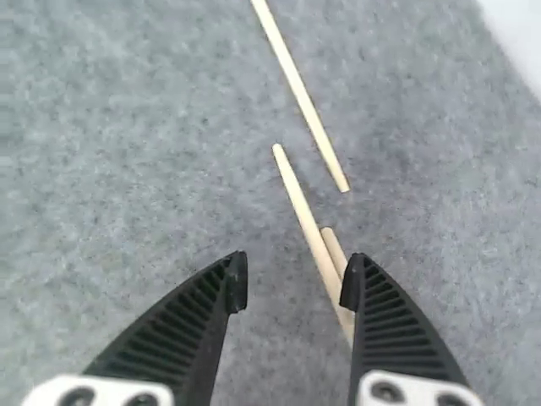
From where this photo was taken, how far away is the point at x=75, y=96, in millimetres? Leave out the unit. 150
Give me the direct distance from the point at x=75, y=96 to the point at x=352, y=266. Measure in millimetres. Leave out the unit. 125
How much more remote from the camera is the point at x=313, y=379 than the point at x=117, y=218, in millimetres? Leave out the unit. 32
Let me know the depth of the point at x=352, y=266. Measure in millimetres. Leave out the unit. 133
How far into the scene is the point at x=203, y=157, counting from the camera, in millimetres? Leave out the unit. 168
